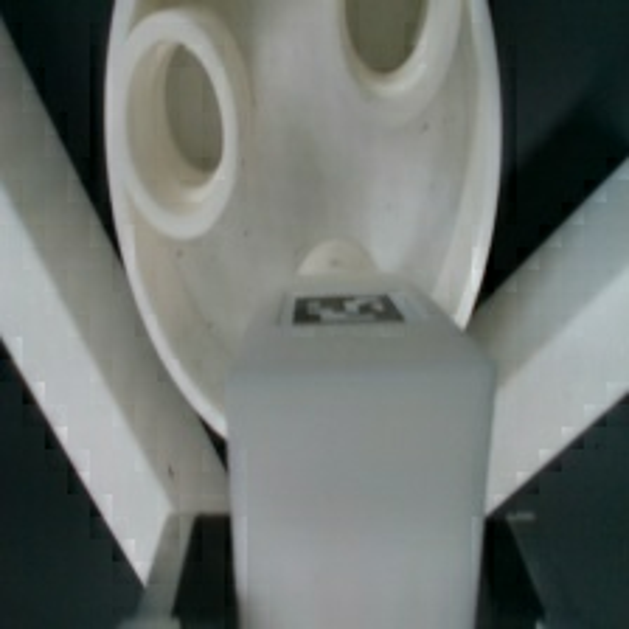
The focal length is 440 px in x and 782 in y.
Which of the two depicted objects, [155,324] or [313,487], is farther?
[155,324]

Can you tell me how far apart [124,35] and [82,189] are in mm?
48

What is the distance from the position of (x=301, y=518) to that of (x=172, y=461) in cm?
8.7

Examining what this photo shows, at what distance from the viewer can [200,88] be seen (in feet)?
0.444

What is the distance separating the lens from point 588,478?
16.6 centimetres

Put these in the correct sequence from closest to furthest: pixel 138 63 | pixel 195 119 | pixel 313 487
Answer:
pixel 313 487 < pixel 138 63 < pixel 195 119

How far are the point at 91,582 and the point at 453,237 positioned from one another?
16.5 centimetres

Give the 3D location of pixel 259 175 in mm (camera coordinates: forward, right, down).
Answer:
(139, -19, -24)

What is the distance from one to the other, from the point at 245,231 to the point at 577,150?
0.105 meters

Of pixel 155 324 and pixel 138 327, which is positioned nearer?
pixel 155 324

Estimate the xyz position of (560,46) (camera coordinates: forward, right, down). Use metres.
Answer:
(0.133, 0.072, -0.044)

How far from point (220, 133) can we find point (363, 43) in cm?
4.7

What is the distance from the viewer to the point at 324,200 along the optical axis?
139 millimetres

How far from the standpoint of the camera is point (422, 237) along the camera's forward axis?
0.138m

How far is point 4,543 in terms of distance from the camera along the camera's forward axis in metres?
0.184

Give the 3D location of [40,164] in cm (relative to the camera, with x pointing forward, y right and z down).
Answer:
(13.9, -8.7, -2.5)

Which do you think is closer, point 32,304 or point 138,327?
point 32,304

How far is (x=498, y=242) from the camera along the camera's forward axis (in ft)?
0.482

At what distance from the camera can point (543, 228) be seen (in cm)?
14.5

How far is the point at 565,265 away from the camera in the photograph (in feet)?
0.416

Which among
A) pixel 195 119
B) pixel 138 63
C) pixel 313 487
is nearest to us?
pixel 313 487

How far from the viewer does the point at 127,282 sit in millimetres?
156
